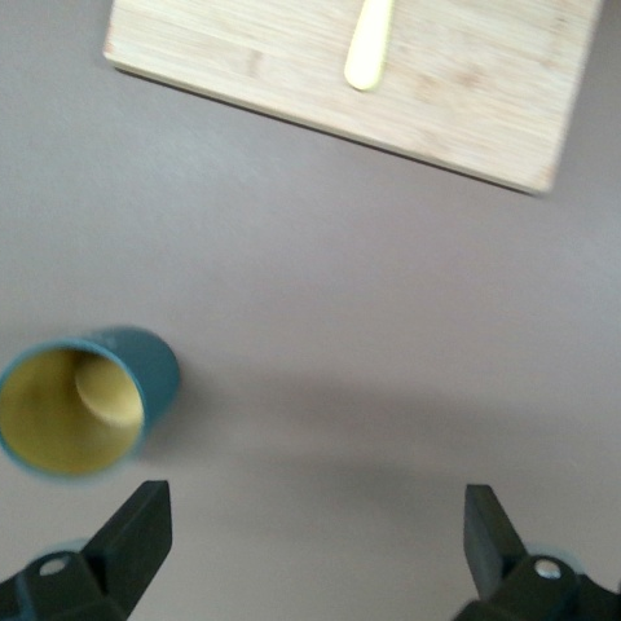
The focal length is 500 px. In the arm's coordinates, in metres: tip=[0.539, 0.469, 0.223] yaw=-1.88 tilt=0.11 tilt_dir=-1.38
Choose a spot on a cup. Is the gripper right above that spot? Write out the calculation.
Cup: pixel (75, 404)
Going straight down, the gripper lands at: (310, 371)
Gap right in the picture ≈ -0.168 m
Gap up in the picture ≈ -0.015 m
Picture right, in the arm's axes = (cos(yaw), sin(yaw)) = (cos(-1.88), sin(-1.88)) = (-0.304, -0.953)
Picture up, in the arm's axes = (-sin(yaw), cos(yaw)) = (0.953, -0.304)
Move = gap right × picture right + gap up × picture up = -0.168 × (-0.304, -0.953) + (-0.015) × (0.953, -0.304) = (0.037, 0.165) m
Goal = tip + move = (0.539, 0.469) + (0.037, 0.165) = (0.576, 0.634) m
Length of the move = √(0.037² + 0.165²) = 0.169 m
Lined up (within 0.02 m)? 0.169 ≥ 0.02, so no
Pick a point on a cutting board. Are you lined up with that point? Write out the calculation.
Cutting board: pixel (475, 96)
Going straight down, the gripper lands at: (310, 371)
Gap right in the picture ≈ 0.126 m
Gap up in the picture ≈ 0.206 m
Picture right, in the arm's axes = (cos(yaw), sin(yaw)) = (cos(-1.88), sin(-1.88)) = (-0.304, -0.953)
Picture up, in the arm's axes = (-sin(yaw), cos(yaw)) = (0.953, -0.304)
Move = gap right × picture right + gap up × picture up = 0.126 × (-0.304, -0.953) + 0.206 × (0.953, -0.304) = (0.158, -0.183) m
Goal = tip + move = (0.539, 0.469) + (0.158, -0.183) = (0.697, 0.286) m
Length of the move = √(0.158² + (-0.183)²) = 0.242 m
Lined up (within 0.02 m)? 0.242 ≥ 0.02, so no
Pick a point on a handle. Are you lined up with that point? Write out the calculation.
Handle: pixel (366, 54)
Going straight down, the gripper lands at: (310, 371)
Gap right in the picture ≈ 0.043 m
Gap up in the picture ≈ 0.230 m
Picture right, in the arm's axes = (cos(yaw), sin(yaw)) = (cos(-1.88), sin(-1.88)) = (-0.304, -0.953)
Picture up, in the arm's axes = (-sin(yaw), cos(yaw)) = (0.953, -0.304)
Move = gap right × picture right + gap up × picture up = 0.043 × (-0.304, -0.953) + 0.230 × (0.953, -0.304) = (0.206, -0.111) m
Goal = tip + move = (0.539, 0.469) + (0.206, -0.111) = (0.745, 0.358) m
Length of the move = √(0.206² + (-0.111)²) = 0.234 m
Lined up (within 0.02 m)? 0.234 ≥ 0.02, so no
